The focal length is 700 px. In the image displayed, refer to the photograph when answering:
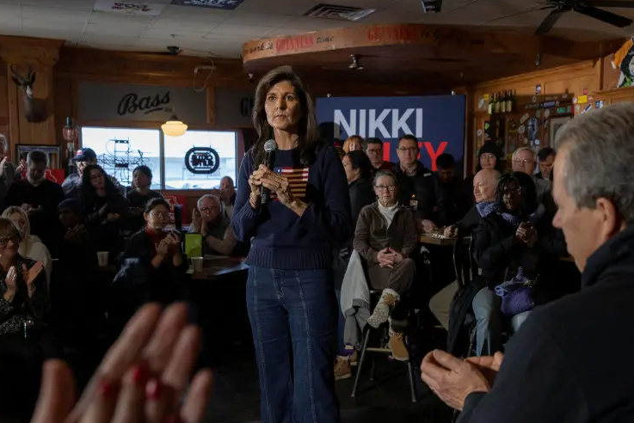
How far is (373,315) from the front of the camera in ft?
13.4

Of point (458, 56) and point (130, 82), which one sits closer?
point (458, 56)

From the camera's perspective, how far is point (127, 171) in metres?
10.5

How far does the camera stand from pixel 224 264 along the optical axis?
4860 mm

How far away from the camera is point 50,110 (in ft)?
31.9

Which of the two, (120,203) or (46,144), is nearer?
(120,203)

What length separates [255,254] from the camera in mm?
2396

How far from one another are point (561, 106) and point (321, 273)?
7.55 meters

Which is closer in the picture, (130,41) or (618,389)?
(618,389)

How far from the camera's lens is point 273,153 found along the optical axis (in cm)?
243

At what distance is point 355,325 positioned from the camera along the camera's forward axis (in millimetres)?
4365

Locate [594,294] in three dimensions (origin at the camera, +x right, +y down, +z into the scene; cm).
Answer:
(39, 12, 95)

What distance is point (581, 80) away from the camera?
8703 millimetres

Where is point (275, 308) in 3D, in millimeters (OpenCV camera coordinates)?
(-139, 331, 2383)

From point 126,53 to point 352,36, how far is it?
12.5 feet

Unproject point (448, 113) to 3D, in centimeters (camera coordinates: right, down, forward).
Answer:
(155, -116, 817)

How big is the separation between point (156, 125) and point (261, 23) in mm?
3218

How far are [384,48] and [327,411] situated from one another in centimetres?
634

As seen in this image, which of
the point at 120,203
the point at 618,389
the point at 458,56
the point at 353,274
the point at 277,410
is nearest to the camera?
the point at 618,389

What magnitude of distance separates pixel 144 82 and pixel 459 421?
9924 millimetres

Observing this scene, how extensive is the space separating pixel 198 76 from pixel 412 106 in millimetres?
3837

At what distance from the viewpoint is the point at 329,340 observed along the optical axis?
2359 mm

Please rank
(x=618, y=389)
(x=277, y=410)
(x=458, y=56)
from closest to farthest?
(x=618, y=389), (x=277, y=410), (x=458, y=56)
